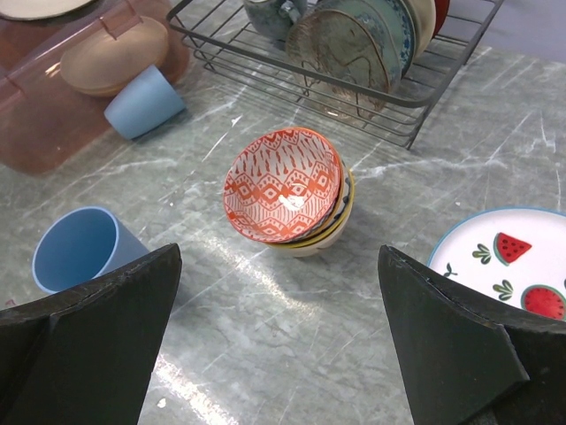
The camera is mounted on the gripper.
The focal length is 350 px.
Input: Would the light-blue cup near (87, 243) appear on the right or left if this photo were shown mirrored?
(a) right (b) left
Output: (a) right
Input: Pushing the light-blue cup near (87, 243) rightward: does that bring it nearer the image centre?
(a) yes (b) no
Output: (a) yes
